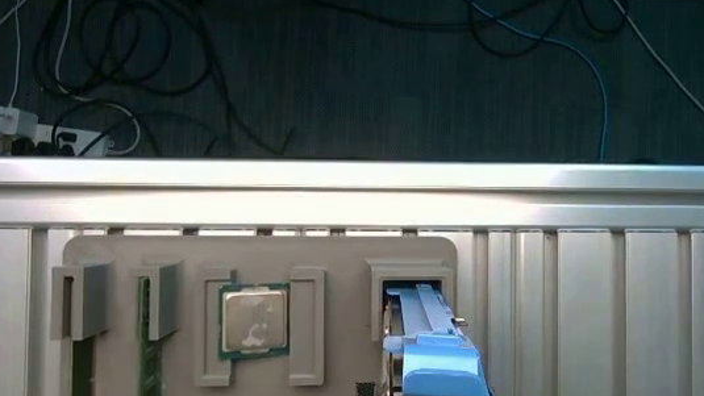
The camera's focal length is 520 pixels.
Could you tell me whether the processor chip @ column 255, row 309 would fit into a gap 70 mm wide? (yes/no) yes
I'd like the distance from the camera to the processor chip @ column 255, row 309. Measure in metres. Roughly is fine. around 0.27 m
